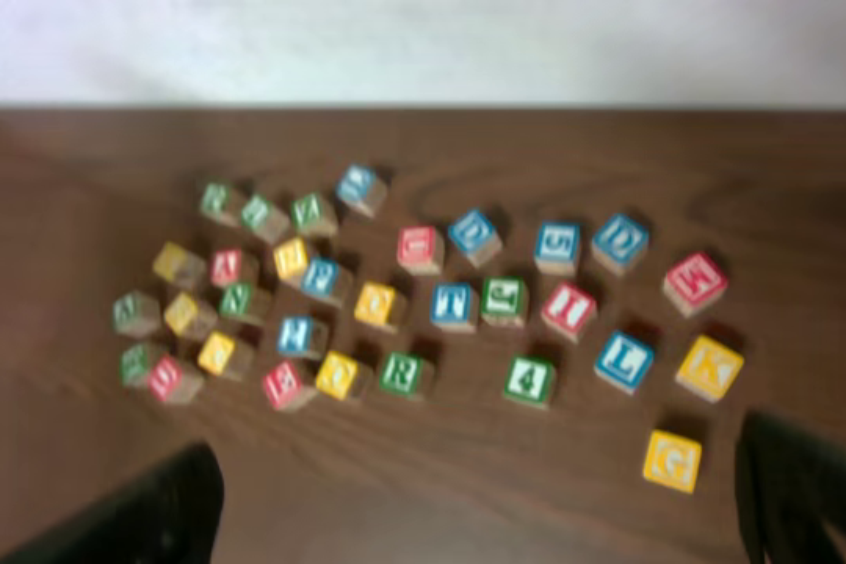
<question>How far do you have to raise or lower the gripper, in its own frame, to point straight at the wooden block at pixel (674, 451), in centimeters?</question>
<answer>16.1 down</answer>
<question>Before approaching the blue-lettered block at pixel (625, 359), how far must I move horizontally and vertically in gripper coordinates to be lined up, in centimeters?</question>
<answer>11.1 to the right; 12.2 down</answer>
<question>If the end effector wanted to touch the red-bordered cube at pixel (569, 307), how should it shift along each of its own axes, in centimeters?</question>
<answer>7.6 to the right; 10.1 down; 25.7 forward</answer>
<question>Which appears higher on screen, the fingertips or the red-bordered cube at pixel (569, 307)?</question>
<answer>the red-bordered cube at pixel (569, 307)</answer>
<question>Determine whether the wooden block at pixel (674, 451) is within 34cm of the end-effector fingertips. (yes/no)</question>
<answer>yes</answer>
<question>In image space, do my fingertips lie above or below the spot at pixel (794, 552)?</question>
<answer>above</answer>
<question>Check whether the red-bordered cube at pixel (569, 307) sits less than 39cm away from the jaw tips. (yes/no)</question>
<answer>yes</answer>
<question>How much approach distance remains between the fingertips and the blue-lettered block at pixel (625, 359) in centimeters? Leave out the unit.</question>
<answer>22.2</answer>
